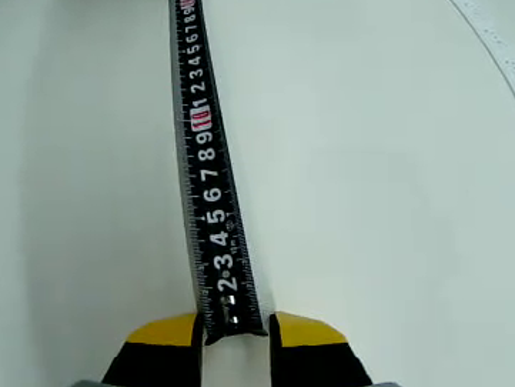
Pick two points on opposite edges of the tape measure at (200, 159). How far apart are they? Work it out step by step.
Physical size ≈ 2.4 cm
Edges: (180, 164), (229, 154)
Apparent size = √((229 - 180)² + (164 - 154)²) = 50 px
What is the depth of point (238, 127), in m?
0.161
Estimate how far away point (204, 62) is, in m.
0.162
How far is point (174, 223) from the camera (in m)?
0.142
